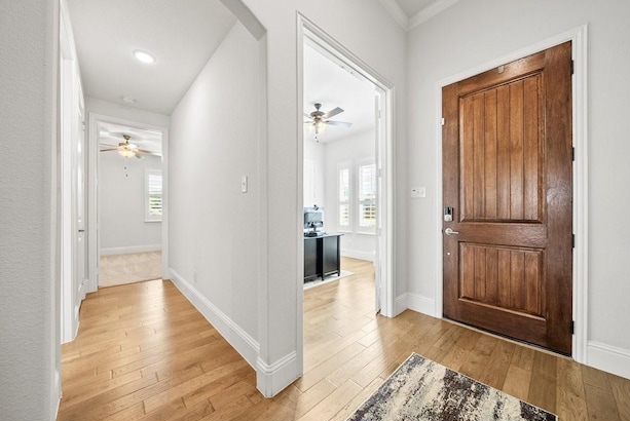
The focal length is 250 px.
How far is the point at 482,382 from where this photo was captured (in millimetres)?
1541

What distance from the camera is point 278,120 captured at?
4.89 feet

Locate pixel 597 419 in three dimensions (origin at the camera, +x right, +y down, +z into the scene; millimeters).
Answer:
(1446, 1072, 1286)

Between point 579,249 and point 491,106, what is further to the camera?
point 491,106

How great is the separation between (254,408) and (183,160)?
9.88ft

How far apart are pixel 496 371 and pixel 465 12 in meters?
2.99

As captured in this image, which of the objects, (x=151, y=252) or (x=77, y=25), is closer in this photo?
(x=77, y=25)

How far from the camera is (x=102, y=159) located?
6.34 meters

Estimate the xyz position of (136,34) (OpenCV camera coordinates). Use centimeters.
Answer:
(-163, -161, 226)

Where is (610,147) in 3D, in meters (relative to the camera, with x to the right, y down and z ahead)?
(1.97, -0.42, 1.68)

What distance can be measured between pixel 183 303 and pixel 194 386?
1.69m

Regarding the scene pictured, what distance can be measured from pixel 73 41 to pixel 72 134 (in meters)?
0.83

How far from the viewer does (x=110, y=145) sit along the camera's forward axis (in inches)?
238

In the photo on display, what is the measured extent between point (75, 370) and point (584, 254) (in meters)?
3.60

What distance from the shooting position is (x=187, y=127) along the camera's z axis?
10.6 feet

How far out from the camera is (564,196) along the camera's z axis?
5.98 ft

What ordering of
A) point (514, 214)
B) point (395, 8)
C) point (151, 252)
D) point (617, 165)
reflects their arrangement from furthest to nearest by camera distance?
point (151, 252) > point (395, 8) > point (514, 214) > point (617, 165)

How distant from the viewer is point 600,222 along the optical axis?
1713 millimetres

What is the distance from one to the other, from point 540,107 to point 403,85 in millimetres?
1212

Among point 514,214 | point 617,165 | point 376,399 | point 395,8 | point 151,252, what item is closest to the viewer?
point 376,399

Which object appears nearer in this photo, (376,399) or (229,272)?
(376,399)

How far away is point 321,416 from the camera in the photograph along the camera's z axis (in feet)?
4.22

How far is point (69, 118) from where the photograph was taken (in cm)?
214
